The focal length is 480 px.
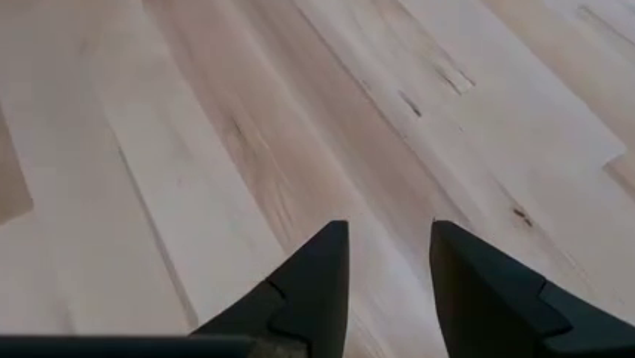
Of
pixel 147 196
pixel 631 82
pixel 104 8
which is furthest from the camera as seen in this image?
pixel 104 8

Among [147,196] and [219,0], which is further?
[219,0]

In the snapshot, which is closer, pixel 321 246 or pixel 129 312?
pixel 321 246

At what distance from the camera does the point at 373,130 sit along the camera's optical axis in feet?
0.79

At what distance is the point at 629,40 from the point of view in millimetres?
264

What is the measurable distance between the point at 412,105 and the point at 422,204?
0.06 m

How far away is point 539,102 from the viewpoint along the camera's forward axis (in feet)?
0.81

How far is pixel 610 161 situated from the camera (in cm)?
22.9

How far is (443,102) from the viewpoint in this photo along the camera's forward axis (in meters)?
0.25

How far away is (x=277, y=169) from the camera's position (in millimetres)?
231

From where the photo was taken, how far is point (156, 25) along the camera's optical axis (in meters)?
0.27

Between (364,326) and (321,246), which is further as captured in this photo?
(364,326)

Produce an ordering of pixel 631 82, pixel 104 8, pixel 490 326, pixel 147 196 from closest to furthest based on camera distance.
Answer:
pixel 490 326 → pixel 147 196 → pixel 631 82 → pixel 104 8

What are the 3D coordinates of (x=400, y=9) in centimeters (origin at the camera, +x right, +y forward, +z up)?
(4.9, 27.8, 10.0)

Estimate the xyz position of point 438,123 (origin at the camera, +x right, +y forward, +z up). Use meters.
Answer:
(0.062, 0.241, 0.028)

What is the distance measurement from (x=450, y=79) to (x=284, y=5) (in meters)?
0.11

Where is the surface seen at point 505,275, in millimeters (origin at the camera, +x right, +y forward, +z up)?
(30, 76, -16)

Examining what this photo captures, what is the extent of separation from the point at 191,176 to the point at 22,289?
82 millimetres

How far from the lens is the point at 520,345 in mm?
62

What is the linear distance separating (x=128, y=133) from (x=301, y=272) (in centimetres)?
19.0

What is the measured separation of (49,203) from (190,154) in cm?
6.5

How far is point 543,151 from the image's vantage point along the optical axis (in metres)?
0.23

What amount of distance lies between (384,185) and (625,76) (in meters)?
0.15
